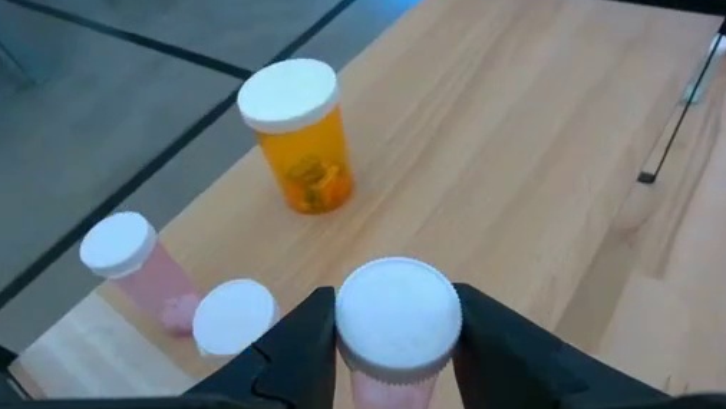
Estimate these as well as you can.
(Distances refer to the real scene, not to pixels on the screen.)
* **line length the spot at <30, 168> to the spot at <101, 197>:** 0.49 meters
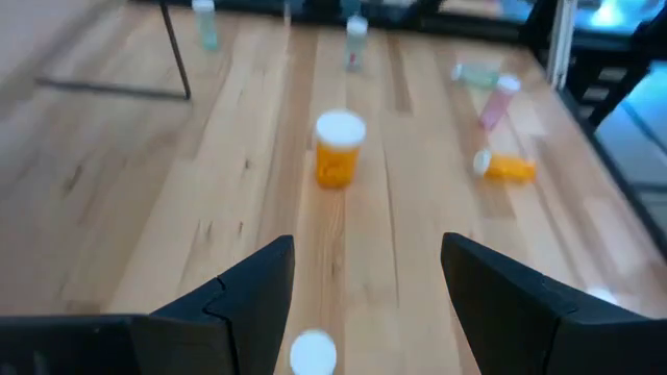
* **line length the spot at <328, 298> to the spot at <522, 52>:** 0.55 meters
